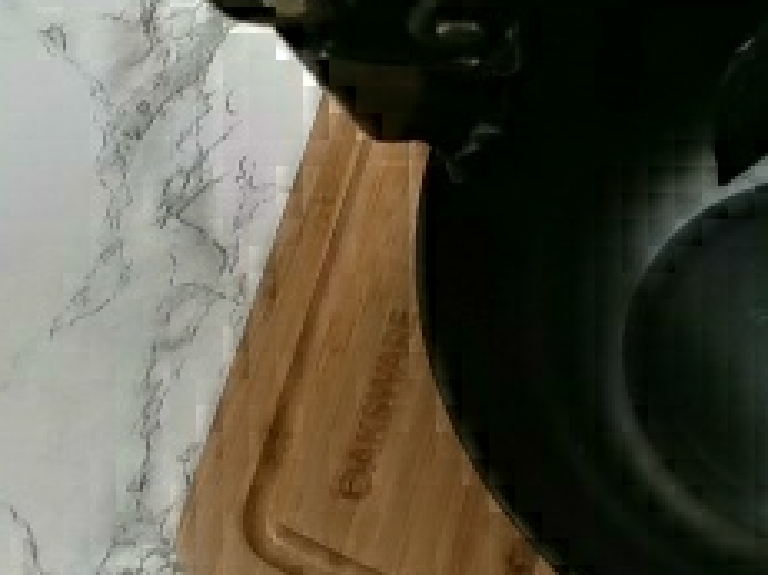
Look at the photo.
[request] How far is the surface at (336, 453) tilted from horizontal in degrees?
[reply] Roughly 1 degree
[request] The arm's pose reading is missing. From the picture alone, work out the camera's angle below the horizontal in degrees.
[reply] Roughly 63 degrees
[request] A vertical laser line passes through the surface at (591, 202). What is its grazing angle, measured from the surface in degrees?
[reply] Roughly 32 degrees
